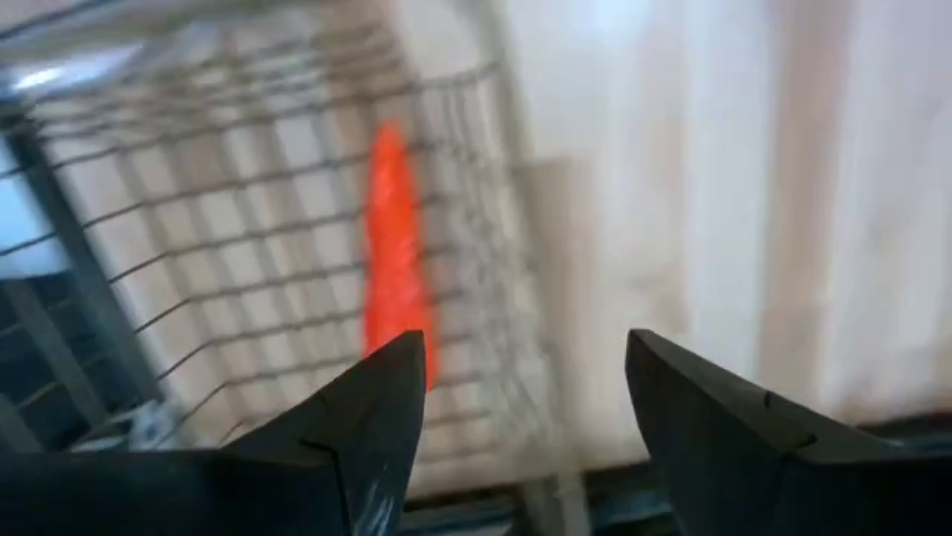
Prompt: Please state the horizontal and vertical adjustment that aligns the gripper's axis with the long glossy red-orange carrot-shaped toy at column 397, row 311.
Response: left: 5.5 centimeters; down: 5.0 centimeters

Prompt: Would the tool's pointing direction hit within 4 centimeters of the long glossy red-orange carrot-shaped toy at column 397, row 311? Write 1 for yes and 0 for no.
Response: 0

